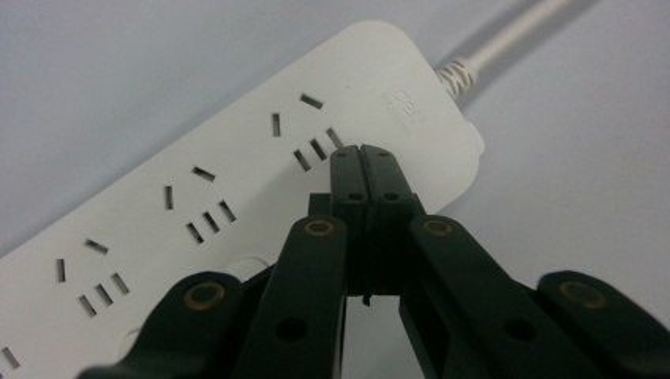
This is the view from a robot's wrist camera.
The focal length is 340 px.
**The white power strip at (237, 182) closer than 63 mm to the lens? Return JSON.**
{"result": false}

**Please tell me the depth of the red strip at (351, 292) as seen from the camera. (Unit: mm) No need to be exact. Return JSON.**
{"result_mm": null}

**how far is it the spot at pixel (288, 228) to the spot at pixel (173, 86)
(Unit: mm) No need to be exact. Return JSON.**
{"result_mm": 83}

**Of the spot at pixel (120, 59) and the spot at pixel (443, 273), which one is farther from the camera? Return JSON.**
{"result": "spot at pixel (120, 59)"}

